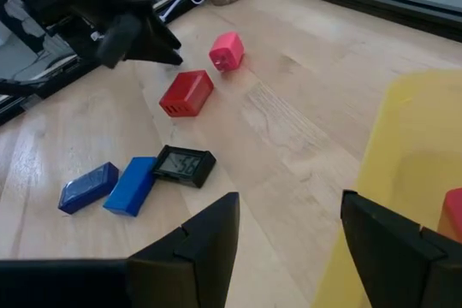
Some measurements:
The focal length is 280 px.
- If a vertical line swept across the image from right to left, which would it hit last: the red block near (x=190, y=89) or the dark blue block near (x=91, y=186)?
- The dark blue block
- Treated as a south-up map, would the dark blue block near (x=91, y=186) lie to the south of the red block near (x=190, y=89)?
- No
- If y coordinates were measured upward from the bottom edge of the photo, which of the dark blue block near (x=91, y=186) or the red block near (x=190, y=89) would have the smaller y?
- The dark blue block
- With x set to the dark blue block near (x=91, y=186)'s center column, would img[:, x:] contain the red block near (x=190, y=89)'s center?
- Yes
